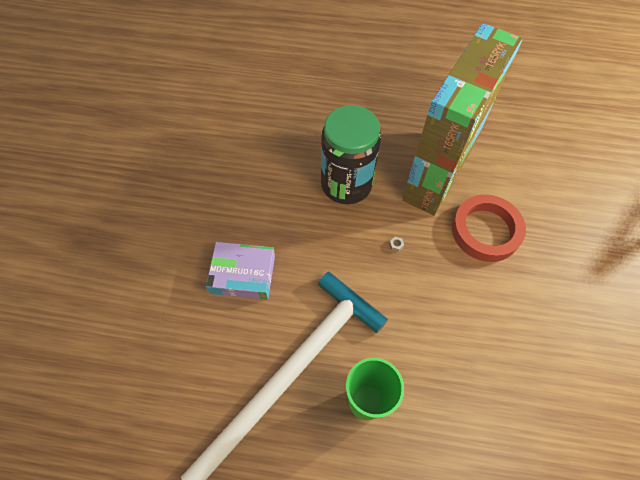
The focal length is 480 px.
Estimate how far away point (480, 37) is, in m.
0.639
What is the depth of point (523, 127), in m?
0.862
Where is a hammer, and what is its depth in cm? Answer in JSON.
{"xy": [288, 372], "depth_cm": 63.6}
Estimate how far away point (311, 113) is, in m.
0.874
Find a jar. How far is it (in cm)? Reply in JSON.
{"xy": [349, 153], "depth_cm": 66.7}
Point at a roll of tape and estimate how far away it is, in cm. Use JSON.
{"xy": [498, 209], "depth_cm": 76.6}
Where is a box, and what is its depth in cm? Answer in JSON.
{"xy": [241, 270], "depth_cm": 69.9}
